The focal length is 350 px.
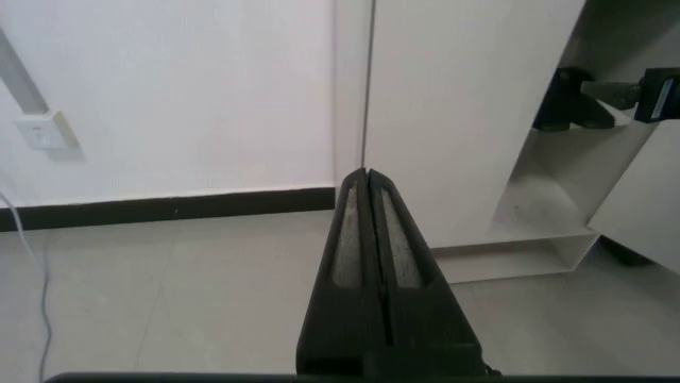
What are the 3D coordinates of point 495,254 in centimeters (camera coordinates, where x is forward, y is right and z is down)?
(67.7, 31.3, 11.7)

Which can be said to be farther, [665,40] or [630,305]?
[630,305]

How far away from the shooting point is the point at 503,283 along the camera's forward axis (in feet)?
2.151

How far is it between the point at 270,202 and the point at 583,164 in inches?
23.19

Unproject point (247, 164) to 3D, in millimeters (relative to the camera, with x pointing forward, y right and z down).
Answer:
(667, -174, -60)

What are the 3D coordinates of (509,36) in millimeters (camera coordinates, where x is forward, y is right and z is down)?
(351, 178, -163)

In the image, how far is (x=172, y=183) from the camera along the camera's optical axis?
0.669m

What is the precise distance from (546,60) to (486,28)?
0.292ft

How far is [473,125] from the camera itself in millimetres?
413

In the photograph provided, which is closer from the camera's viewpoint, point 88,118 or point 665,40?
point 665,40

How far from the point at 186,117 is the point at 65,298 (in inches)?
15.21

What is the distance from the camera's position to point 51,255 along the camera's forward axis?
0.657 metres

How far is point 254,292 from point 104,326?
0.821 feet

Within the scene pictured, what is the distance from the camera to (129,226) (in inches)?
27.71

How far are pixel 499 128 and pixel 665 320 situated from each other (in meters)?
0.535

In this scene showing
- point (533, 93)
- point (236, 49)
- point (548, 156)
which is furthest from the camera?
point (548, 156)

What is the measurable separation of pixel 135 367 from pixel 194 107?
0.424 m

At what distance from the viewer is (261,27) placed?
52.7 centimetres

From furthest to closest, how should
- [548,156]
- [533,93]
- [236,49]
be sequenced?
[548,156] → [236,49] → [533,93]

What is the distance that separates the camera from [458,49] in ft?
1.150

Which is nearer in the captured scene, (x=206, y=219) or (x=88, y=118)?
(x=88, y=118)

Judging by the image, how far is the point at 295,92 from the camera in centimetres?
59.5

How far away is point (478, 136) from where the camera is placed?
16.74 inches
